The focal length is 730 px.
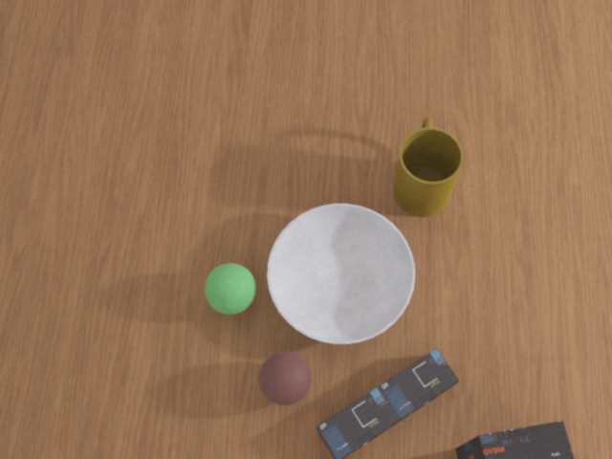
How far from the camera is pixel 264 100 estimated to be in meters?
1.098

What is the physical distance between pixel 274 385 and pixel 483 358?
0.277 meters

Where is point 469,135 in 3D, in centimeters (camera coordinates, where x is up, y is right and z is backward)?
(13.8, 23.9, -106.4)

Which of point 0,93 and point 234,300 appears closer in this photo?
point 234,300

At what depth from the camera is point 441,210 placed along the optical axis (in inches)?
40.12

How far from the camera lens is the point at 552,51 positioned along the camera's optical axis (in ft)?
3.649

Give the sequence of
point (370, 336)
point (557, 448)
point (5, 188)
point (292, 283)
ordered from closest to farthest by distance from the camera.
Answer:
1. point (557, 448)
2. point (370, 336)
3. point (292, 283)
4. point (5, 188)

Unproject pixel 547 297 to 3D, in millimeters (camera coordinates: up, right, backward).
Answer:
(-91, 323, -970)

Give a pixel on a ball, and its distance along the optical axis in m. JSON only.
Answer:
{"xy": [229, 289], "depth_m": 0.922}

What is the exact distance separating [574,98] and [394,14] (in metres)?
0.305

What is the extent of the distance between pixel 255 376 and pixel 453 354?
260 mm

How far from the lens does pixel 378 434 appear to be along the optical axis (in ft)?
2.892

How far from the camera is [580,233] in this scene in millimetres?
1001

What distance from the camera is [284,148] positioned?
3.499 feet

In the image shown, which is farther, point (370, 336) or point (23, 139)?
point (23, 139)

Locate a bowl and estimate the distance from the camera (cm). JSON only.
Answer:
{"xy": [340, 273], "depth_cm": 98.8}

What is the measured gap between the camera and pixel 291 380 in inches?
34.54

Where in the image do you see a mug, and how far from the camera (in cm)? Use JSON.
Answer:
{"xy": [428, 164], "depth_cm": 103.7}

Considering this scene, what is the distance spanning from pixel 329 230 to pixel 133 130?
0.339 meters

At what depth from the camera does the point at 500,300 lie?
97.0 centimetres
